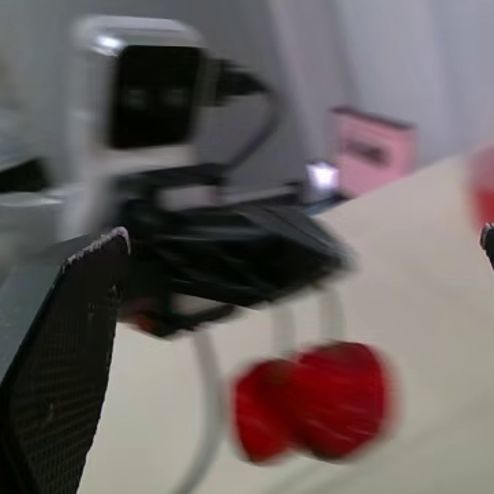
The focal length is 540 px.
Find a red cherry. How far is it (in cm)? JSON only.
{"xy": [264, 434], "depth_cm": 15.7}
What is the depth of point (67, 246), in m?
0.083
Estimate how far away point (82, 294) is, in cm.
7.7
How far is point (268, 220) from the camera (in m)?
0.184
